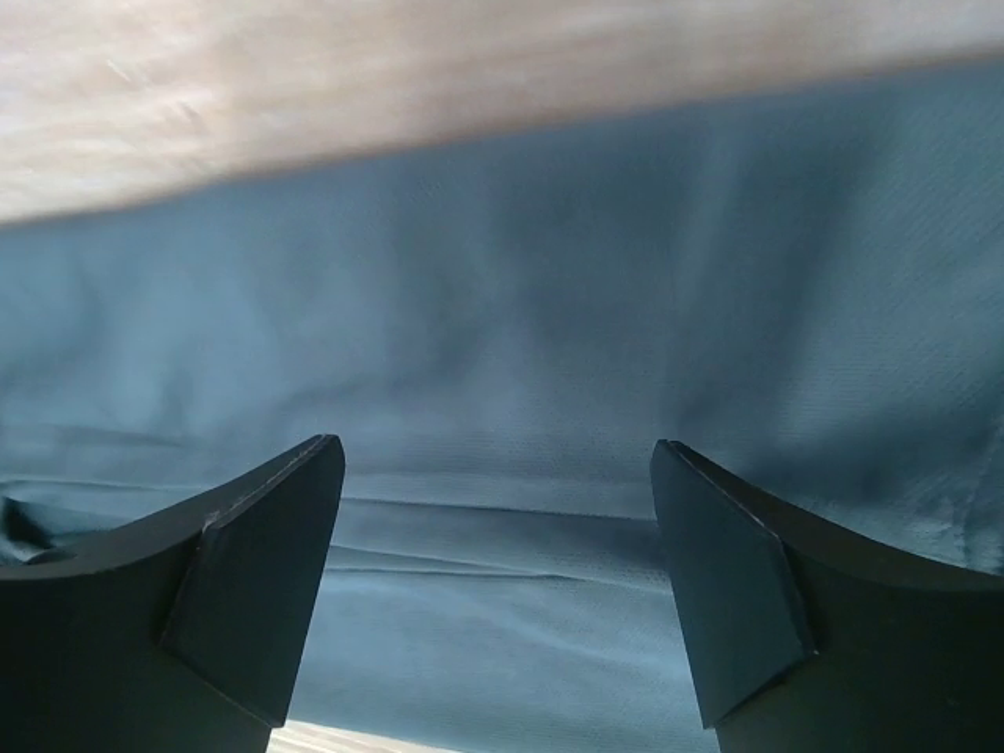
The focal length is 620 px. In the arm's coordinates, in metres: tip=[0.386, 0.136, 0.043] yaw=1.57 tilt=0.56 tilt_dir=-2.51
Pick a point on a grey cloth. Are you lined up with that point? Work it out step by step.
Grey cloth: pixel (755, 281)
Where the gripper would land: (525, 406)
Error right in the image: about 0.053 m
Error up in the image: about 0.041 m
Image right, in the arm's axes = (cos(yaw), sin(yaw)) = (cos(1.57), sin(1.57)) = (0.001, 1.000)
Image up, in the arm's axes = (-sin(yaw), cos(yaw)) = (-1.000, 0.001)
Move = error right * image right + error up * image up = 0.053 * (0.001, 1.000) + 0.041 * (-1.000, 0.001) = (-0.041, 0.053) m
New position = tip + move = (0.386, 0.136) + (-0.041, 0.053) = (0.345, 0.189) m
Length of the move = sqrt((-0.041)^2 + 0.053^2) = 0.067 m
Lined up (within 0.02 m)? 0.067 >= 0.02, so no
